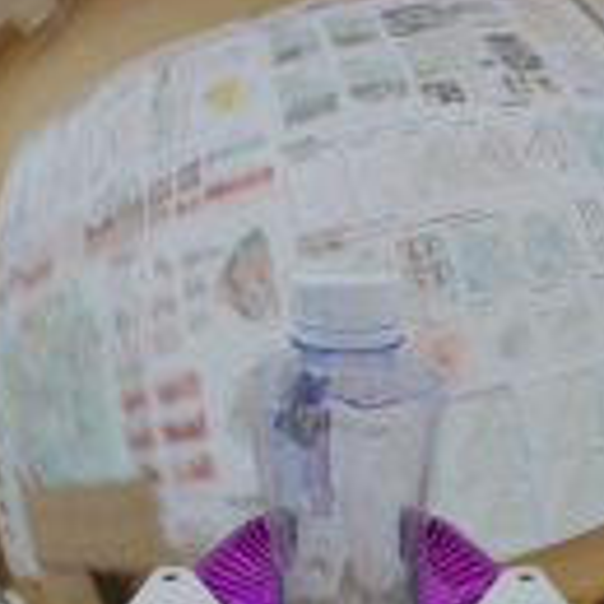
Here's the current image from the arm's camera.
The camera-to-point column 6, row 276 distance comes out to 803 millimeters.
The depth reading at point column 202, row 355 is 592 millimeters.
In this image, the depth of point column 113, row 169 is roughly 765 millimeters.
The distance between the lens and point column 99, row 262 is 706 millimeters.
